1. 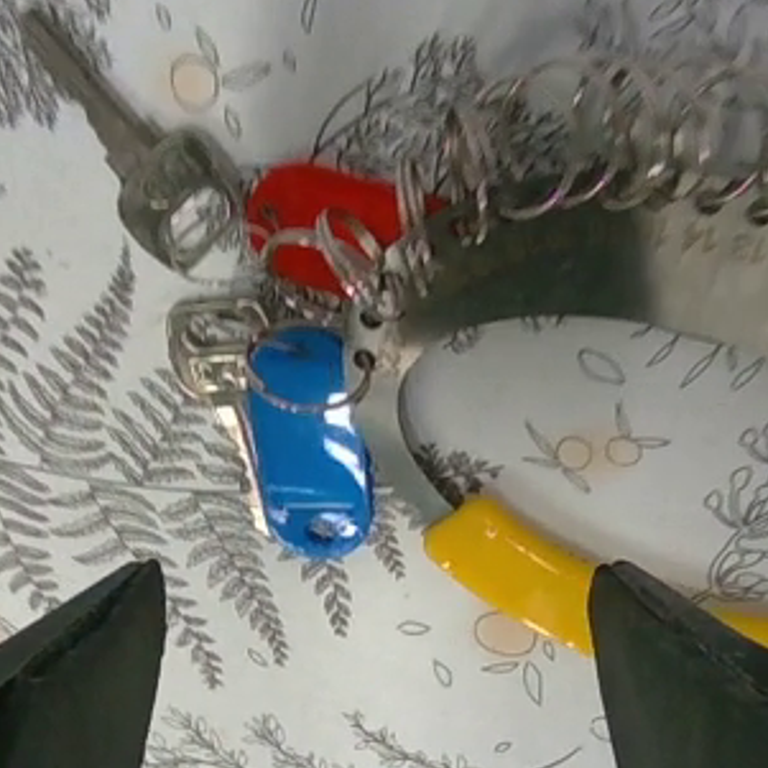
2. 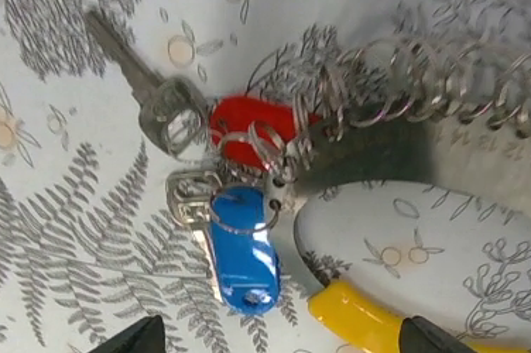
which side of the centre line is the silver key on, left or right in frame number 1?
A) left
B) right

A

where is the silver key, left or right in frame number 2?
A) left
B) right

A

